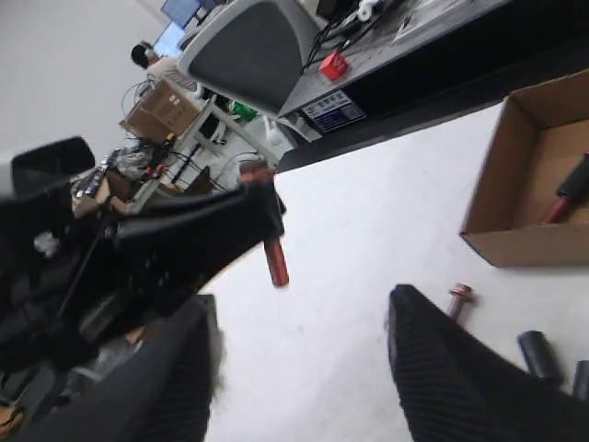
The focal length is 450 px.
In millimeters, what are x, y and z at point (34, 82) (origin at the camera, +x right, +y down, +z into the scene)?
(-2060, -928, 3557)

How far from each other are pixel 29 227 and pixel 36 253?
0.049 ft

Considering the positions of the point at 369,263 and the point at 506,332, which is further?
the point at 369,263

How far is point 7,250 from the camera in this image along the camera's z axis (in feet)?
0.813

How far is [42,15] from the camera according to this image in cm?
361.0

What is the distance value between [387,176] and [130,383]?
1.844ft

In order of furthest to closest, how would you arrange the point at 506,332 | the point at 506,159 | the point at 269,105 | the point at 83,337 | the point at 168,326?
the point at 269,105 > the point at 506,159 > the point at 506,332 > the point at 83,337 > the point at 168,326

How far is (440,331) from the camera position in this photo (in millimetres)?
96

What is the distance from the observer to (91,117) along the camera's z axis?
369.0 centimetres

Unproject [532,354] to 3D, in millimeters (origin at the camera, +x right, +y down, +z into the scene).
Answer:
(162, 106, 317)

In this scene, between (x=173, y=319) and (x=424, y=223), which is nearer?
(x=173, y=319)

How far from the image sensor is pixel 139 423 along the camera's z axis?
0.076m

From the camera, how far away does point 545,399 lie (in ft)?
0.238

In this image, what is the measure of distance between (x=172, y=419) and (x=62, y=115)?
13.255 feet

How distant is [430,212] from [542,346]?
21.1cm

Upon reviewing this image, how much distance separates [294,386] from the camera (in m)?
0.480

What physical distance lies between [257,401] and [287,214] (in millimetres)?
337

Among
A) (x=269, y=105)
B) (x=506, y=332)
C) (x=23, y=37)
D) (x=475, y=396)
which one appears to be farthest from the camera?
(x=23, y=37)

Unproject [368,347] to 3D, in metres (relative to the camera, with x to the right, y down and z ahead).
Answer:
(0.068, 0.141, 0.439)

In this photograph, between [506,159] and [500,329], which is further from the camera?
[506,159]

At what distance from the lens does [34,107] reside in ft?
11.629

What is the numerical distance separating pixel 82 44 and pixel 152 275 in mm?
4056

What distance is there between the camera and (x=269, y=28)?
3.400 feet
